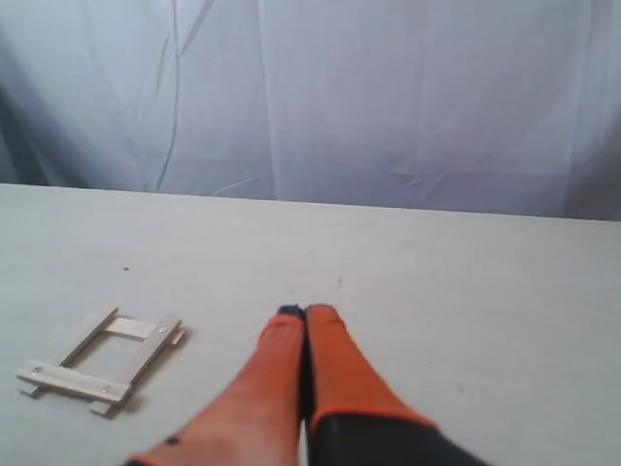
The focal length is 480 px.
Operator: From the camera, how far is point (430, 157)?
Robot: approx. 0.754 metres
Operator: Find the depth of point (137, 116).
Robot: approx. 0.868 metres
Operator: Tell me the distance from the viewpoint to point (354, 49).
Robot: approx. 0.703 metres
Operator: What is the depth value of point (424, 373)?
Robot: approx. 0.431 metres
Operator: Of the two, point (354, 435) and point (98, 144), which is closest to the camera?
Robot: point (354, 435)
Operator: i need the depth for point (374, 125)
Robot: approx. 0.754 metres
